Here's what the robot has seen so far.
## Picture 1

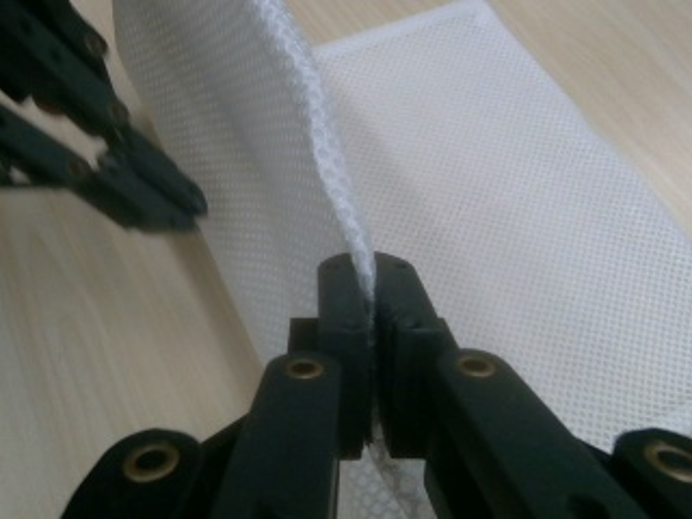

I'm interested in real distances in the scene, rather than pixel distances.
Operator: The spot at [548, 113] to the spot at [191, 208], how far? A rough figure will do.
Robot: My estimate is 23 centimetres.
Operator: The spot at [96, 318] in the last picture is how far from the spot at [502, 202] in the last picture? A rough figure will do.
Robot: It's about 22 centimetres.
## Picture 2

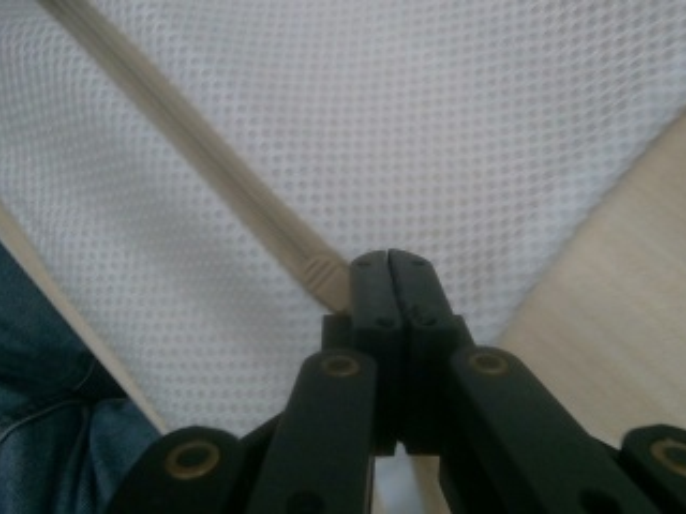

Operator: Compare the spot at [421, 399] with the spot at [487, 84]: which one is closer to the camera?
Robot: That would be the spot at [421, 399].
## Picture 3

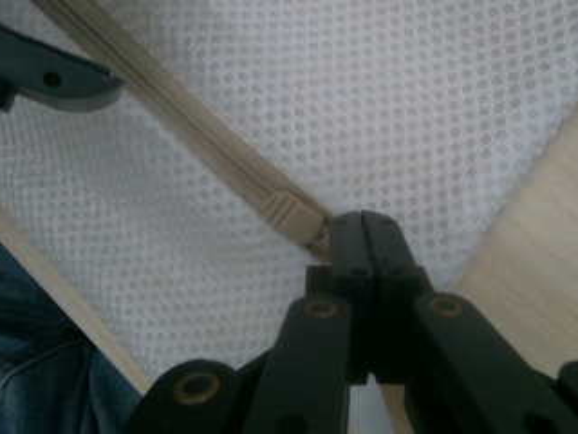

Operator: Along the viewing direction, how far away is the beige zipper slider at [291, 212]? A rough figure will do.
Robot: Estimated at 11 centimetres.
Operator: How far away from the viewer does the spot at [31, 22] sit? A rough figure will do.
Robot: 15 centimetres.
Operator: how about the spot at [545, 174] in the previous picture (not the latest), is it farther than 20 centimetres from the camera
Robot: No
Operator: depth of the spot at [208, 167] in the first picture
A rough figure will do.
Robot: Around 18 centimetres.
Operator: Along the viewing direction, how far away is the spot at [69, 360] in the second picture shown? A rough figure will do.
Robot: Around 27 centimetres.
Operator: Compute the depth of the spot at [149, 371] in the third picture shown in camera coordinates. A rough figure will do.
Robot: It's 12 centimetres away.
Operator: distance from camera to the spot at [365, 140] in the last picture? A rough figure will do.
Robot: Somewhere near 11 centimetres.
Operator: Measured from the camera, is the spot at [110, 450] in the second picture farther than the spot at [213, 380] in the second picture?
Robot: Yes
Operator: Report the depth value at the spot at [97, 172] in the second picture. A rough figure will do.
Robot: That's 15 centimetres.
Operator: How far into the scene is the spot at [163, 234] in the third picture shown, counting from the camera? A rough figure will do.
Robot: About 13 centimetres.
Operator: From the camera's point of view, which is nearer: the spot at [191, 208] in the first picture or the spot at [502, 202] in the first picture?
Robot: The spot at [191, 208] in the first picture is closer to the camera.
